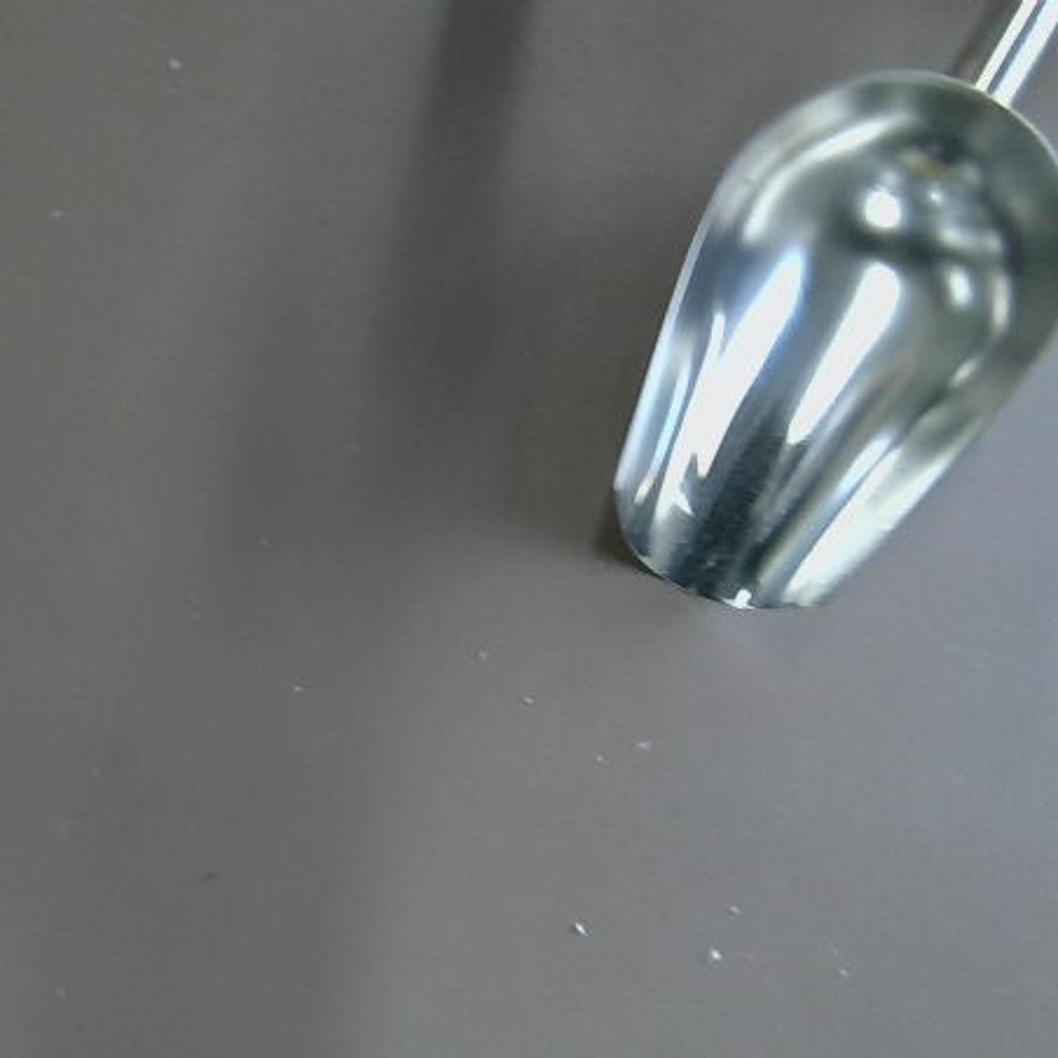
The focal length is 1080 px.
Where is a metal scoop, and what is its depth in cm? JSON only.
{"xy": [850, 328], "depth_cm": 30.6}
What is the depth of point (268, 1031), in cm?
31.0
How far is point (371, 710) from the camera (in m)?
0.317
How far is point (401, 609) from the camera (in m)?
0.319
